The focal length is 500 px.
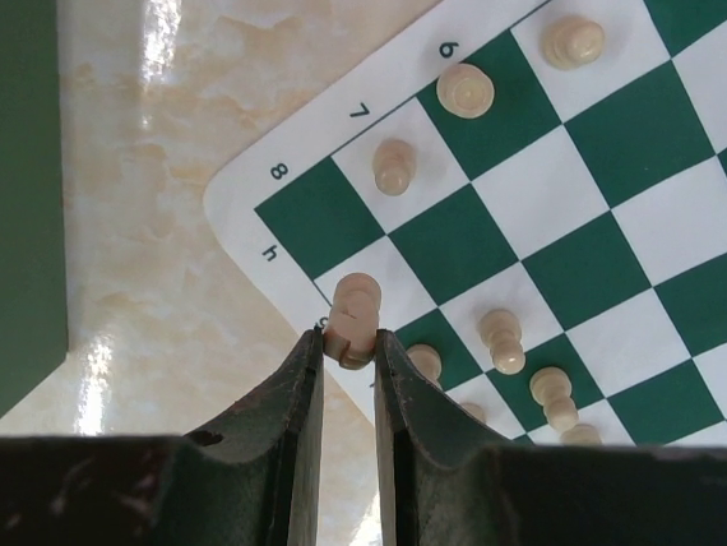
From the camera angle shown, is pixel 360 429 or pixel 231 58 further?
pixel 360 429

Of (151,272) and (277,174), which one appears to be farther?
(151,272)

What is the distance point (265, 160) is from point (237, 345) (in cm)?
8.4

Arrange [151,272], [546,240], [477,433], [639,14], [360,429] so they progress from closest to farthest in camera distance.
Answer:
[477,433] < [639,14] < [546,240] < [151,272] < [360,429]

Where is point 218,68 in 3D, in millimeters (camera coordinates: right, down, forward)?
(-52, -73, 178)

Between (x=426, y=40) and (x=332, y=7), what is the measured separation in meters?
0.034

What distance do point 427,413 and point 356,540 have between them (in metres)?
0.212

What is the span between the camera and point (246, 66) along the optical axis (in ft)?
0.581

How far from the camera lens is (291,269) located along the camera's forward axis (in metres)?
0.204

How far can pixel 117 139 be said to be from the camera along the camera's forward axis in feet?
0.629

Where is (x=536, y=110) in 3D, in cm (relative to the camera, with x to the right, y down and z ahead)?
(6.0, -5.6, 17.2)

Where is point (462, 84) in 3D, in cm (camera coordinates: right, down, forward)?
(2.8, -5.4, 14.3)

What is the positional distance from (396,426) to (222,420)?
0.094ft

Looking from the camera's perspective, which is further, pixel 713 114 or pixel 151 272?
pixel 151 272

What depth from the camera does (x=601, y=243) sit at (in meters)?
0.188

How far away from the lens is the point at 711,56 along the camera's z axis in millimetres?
160

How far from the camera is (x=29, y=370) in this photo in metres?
0.204

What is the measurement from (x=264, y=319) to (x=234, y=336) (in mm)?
17

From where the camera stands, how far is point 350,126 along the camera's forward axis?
18.0 cm

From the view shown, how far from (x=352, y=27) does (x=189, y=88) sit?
6.3 cm

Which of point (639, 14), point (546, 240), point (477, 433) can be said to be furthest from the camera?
point (546, 240)

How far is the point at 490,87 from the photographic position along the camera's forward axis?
14.3 cm

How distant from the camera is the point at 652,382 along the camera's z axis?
0.207 metres
